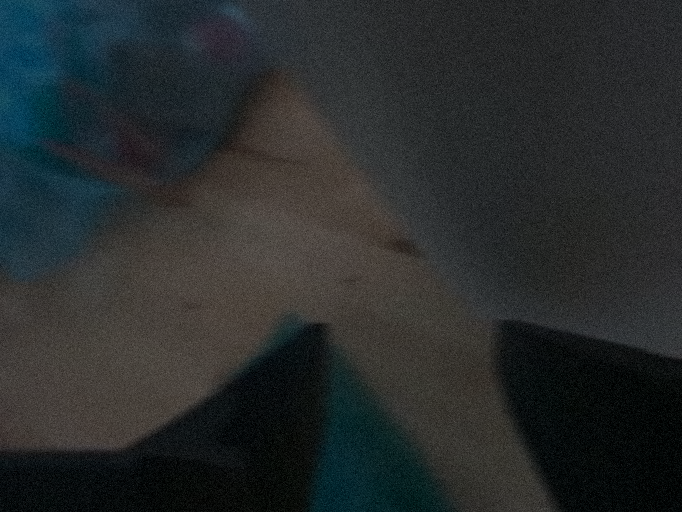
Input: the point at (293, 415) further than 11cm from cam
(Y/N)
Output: N.
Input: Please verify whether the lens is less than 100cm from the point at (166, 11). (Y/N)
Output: Y.
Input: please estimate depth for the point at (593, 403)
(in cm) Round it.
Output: Approx. 7cm.
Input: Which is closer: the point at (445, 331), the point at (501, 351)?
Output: The point at (501, 351).
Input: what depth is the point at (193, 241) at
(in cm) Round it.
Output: Approx. 42cm.
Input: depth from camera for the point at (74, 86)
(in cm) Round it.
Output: Approx. 40cm.
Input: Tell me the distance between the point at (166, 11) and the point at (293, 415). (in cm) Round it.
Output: Approx. 45cm.
